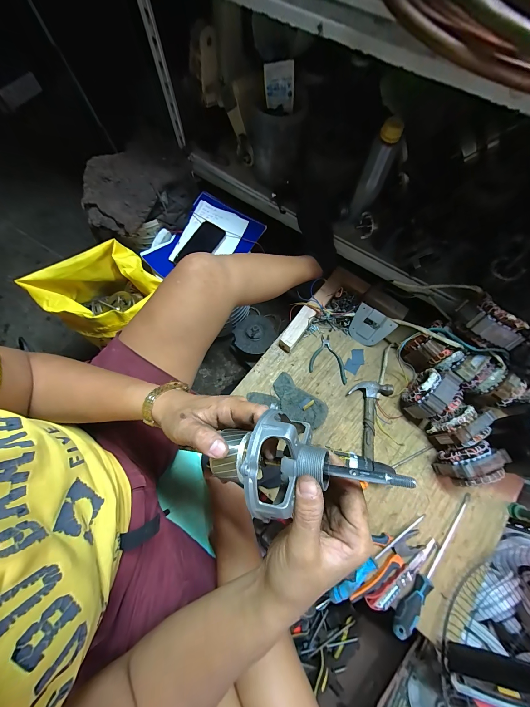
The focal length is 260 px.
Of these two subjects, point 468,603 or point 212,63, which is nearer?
point 468,603

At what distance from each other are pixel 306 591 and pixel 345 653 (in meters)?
0.77

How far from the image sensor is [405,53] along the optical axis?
36.3 cm

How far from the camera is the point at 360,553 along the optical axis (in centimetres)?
19.1

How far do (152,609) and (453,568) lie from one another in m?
0.58

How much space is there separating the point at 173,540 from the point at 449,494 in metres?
0.58

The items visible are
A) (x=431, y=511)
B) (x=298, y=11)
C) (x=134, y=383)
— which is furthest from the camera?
(x=431, y=511)

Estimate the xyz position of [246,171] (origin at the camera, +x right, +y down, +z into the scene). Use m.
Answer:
(-0.052, -0.517, 0.737)

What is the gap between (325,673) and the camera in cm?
59.3

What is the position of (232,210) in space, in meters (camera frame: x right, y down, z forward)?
(-0.099, -0.428, 0.777)

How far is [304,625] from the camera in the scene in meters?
0.70

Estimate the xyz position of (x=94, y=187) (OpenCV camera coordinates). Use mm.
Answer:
(-465, -453, 705)

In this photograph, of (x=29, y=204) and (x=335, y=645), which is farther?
(x=29, y=204)

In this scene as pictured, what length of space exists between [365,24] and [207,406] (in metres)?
0.56

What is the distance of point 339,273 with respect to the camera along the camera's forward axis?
717 millimetres

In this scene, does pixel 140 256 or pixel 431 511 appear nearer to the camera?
pixel 431 511

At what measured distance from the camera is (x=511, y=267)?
0.57 meters

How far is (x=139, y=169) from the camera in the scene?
0.73 m

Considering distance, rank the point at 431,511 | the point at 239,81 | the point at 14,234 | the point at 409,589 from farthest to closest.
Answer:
1. the point at 14,234
2. the point at 239,81
3. the point at 431,511
4. the point at 409,589

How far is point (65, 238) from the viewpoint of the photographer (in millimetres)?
1301

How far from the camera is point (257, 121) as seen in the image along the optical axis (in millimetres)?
628

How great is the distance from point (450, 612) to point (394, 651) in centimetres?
26.4

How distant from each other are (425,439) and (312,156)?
2.397 feet
